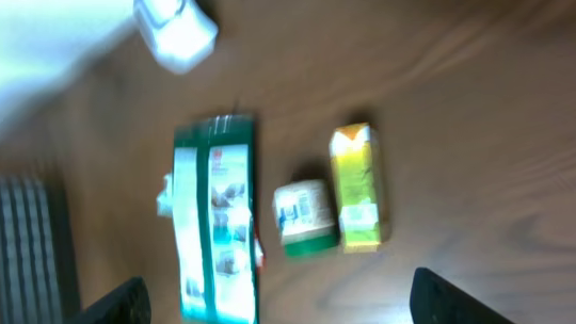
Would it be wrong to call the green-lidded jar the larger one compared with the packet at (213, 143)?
Yes
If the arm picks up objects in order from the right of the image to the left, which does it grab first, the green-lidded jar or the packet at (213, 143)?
The green-lidded jar
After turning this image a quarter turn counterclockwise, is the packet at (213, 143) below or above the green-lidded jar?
Below
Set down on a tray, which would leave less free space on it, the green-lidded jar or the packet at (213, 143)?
The packet
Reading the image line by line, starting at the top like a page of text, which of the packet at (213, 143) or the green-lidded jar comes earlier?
The packet
